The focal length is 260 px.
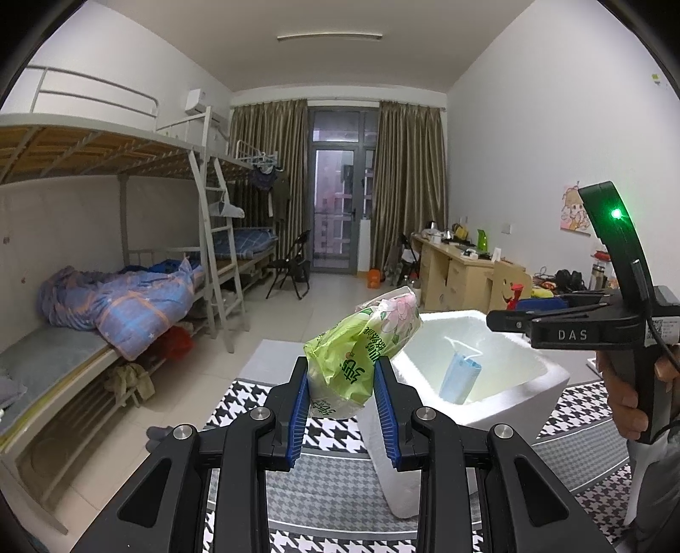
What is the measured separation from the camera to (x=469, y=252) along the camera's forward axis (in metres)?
1.84

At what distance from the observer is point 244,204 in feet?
11.96

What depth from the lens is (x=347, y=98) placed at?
3.13 metres

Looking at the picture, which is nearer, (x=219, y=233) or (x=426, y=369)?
(x=426, y=369)

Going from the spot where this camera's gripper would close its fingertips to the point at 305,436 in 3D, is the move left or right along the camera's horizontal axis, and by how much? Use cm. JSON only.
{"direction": "left", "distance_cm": 5.0}

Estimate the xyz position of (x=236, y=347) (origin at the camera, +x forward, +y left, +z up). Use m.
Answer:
(1.904, 0.822, -0.396)

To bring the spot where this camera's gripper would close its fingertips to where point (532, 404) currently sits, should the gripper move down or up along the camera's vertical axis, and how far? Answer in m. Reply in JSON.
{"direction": "down", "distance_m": 0.055}

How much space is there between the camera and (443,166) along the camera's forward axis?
3342mm

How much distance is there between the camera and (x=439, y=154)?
3.29 metres

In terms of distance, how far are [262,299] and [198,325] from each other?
1.02 m

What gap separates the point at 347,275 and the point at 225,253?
1.89 metres

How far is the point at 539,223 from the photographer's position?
1493 millimetres

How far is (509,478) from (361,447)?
0.971ft

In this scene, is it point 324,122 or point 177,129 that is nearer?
point 177,129

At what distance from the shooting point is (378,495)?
22.9cm

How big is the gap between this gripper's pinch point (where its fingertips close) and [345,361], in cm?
2.2

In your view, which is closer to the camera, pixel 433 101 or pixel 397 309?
pixel 397 309

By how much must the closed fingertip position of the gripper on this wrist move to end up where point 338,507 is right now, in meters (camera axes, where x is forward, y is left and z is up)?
(0.083, 0.004, -0.191)

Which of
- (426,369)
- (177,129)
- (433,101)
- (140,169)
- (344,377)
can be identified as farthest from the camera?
(433,101)

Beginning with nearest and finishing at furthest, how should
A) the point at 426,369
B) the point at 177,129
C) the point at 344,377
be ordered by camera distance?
1. the point at 344,377
2. the point at 426,369
3. the point at 177,129

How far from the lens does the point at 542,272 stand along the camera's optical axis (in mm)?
1392

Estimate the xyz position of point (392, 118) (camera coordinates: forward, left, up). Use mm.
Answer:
(3158, -732, 2624)

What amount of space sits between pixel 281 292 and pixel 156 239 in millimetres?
1638

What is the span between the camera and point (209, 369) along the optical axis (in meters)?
1.59

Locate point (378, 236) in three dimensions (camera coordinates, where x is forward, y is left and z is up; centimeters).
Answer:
(370.9, -53.0, 87.1)

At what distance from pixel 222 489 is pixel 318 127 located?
4315 mm

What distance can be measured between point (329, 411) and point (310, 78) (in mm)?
4374
